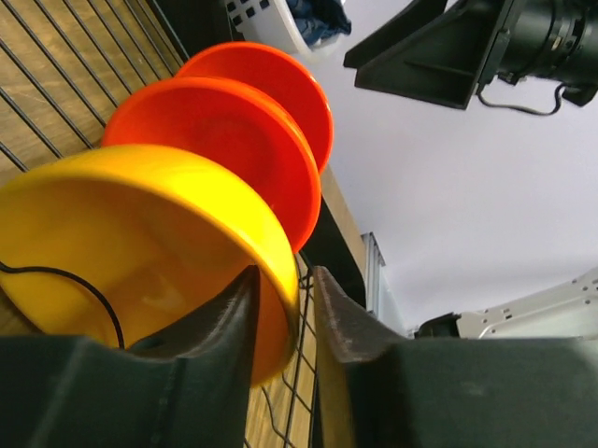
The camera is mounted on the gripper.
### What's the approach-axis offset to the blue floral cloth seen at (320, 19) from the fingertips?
Approximately 39.5 cm.

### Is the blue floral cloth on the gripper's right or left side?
Right.

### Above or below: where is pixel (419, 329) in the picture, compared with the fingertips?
Below.

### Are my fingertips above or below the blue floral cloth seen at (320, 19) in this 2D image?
Below.

